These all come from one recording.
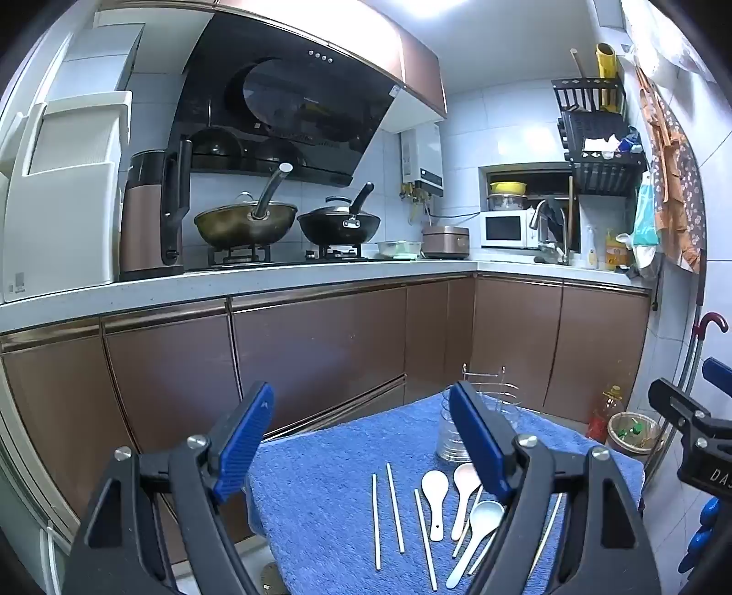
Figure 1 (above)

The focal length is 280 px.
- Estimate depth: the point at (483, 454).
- about 80 mm
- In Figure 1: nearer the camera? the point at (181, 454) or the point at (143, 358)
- the point at (181, 454)
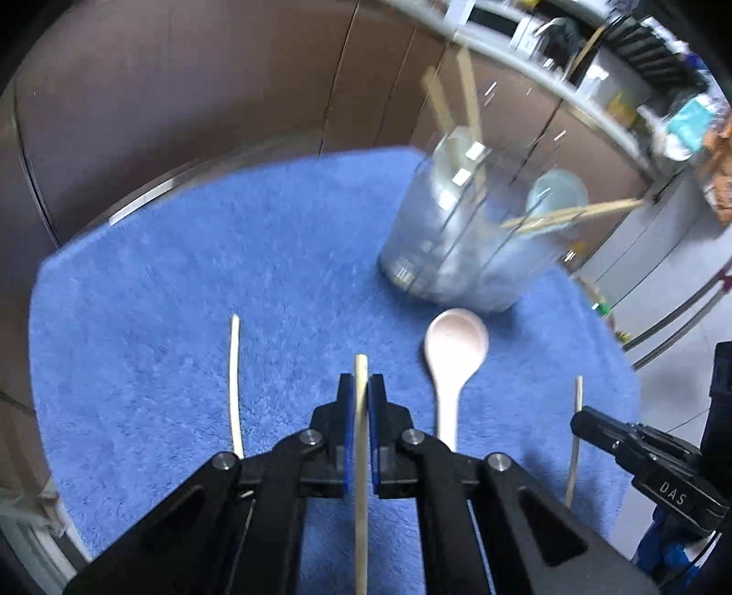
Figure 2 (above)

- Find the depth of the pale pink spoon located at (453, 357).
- about 185 mm
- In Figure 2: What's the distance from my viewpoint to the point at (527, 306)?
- about 264 mm
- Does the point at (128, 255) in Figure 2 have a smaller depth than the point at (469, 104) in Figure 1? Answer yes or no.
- yes
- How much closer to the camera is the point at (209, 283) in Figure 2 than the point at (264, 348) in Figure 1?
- 368 mm
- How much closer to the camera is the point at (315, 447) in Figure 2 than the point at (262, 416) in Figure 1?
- 32 mm
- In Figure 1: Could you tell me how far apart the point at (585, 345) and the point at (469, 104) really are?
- about 1804 mm
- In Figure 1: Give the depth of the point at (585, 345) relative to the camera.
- about 923 mm
